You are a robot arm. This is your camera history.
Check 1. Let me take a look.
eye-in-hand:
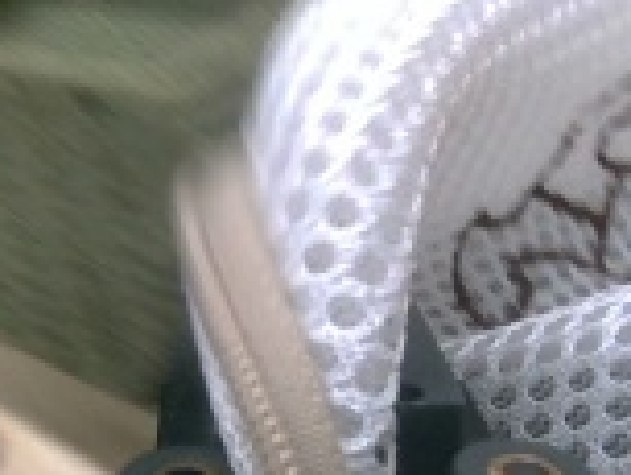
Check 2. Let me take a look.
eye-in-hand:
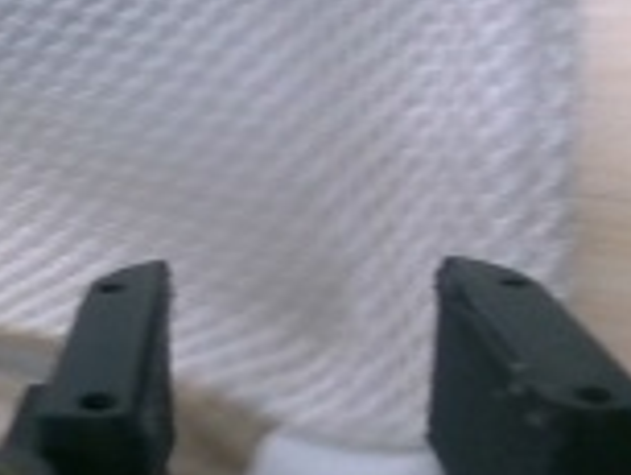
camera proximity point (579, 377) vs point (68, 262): point (579, 377)
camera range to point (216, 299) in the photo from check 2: 14.0 centimetres
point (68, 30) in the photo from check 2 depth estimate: 16.0 centimetres
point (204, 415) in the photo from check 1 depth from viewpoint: 7.9 centimetres
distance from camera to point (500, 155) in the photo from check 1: 12.4 centimetres
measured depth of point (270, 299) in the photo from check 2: 13.9 centimetres
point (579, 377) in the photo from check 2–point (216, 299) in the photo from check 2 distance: 7.3 centimetres
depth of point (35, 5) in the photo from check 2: 16.1 centimetres
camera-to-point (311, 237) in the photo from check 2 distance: 14.2 centimetres
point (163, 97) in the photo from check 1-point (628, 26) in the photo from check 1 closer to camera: point (628, 26) in the photo from check 1
